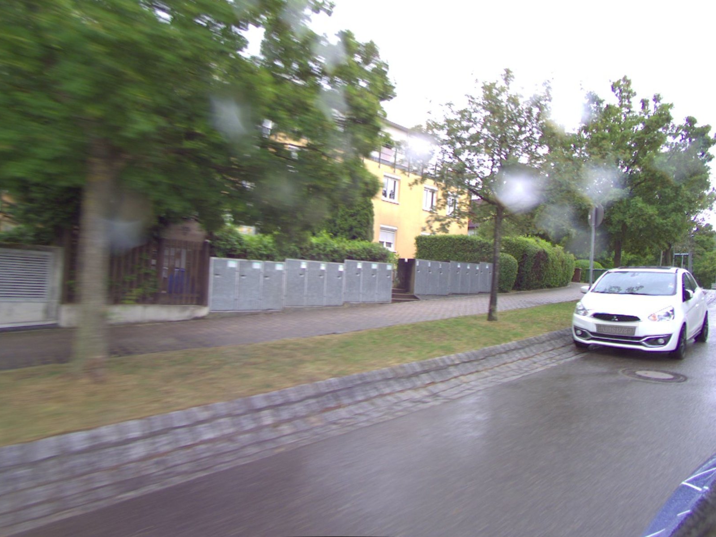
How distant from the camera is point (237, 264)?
1050 cm

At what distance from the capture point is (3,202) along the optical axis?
25.2ft

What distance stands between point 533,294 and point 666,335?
11869 millimetres

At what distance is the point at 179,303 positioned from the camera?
1011 cm

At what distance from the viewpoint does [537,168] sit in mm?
8597

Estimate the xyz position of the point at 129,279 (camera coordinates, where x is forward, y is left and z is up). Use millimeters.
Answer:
(8999, 4725, -217)

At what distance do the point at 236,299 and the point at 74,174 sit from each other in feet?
20.6

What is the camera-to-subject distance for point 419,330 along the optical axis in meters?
8.23

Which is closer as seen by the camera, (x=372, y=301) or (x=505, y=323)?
(x=505, y=323)

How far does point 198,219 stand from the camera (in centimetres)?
620

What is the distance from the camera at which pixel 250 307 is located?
10.8 meters

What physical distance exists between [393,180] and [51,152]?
23601 millimetres

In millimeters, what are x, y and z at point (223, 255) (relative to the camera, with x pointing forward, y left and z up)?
(10405, 3193, 297)

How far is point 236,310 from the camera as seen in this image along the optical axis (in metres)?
10.5

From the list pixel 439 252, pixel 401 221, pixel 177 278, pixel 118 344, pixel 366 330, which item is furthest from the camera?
pixel 401 221

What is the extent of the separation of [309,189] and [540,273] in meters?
18.9

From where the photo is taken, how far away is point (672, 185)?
41.8 ft

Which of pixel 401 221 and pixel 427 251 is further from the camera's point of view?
pixel 401 221

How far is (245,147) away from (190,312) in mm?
6599

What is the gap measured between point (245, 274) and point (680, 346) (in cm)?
866

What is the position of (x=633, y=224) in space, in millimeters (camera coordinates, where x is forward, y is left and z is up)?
(12611, -7623, 1161)

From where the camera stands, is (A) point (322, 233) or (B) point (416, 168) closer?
(B) point (416, 168)

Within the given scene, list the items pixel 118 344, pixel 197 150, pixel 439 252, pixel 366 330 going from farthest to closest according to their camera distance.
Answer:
pixel 439 252
pixel 366 330
pixel 118 344
pixel 197 150
